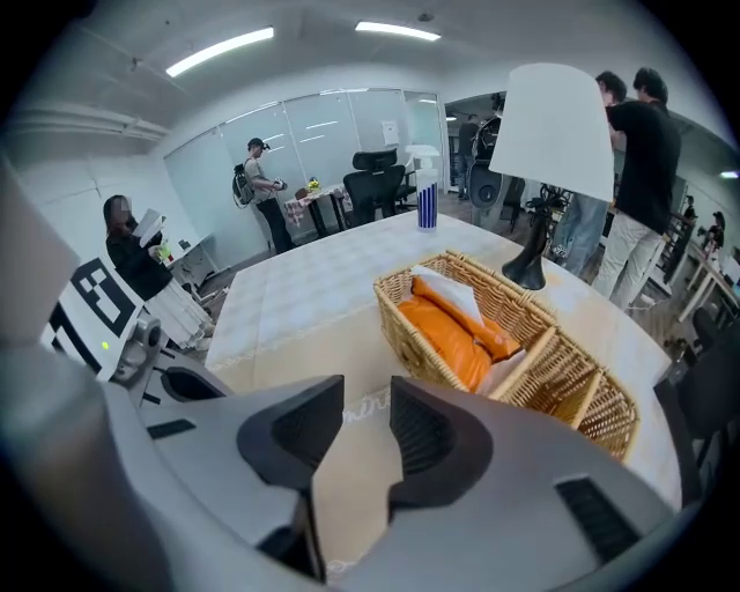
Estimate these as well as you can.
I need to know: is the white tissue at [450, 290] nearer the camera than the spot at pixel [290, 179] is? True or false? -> True.
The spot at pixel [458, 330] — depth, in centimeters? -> 14.4
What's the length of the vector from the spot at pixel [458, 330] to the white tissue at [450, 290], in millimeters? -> 41
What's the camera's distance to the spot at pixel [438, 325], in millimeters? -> 152
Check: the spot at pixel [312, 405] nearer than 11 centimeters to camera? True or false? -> True.
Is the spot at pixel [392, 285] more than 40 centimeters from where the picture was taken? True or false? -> False.
